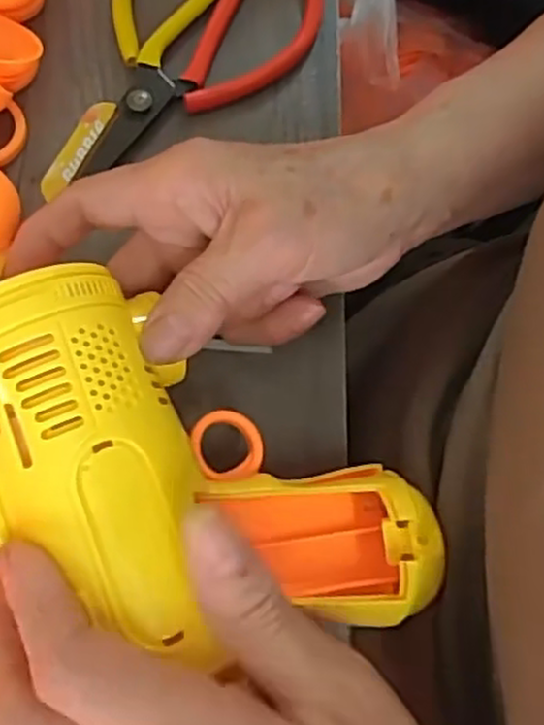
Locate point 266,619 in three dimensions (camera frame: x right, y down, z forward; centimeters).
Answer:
(-0.3, 6.1, 19.0)

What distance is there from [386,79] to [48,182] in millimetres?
283

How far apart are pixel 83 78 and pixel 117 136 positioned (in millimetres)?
36

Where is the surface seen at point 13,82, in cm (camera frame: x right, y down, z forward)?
(-10.4, -11.3, 27.5)

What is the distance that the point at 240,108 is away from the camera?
0.30 meters

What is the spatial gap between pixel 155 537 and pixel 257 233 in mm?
90

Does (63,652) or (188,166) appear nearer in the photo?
(63,652)

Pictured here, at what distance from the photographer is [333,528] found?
10.29 inches

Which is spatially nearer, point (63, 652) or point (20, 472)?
point (63, 652)

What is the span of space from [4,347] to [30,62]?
136 millimetres

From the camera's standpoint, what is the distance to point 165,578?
204 millimetres

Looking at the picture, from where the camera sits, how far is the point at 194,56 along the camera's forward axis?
0.30 metres

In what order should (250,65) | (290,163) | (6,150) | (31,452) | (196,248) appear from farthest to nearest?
(250,65) → (6,150) → (196,248) → (290,163) → (31,452)

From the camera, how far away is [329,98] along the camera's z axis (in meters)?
0.31

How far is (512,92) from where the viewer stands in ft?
0.85

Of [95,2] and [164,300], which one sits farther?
[95,2]

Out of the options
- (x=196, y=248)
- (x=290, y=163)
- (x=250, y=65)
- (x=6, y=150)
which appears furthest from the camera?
(x=250, y=65)

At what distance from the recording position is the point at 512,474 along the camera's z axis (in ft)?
0.67

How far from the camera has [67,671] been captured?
0.17 meters

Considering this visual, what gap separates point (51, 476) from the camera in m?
0.20

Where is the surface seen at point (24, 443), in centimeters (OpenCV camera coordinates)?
(-7.0, 2.2, 20.5)

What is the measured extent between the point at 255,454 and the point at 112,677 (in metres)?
0.09

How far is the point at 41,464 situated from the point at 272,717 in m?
0.08
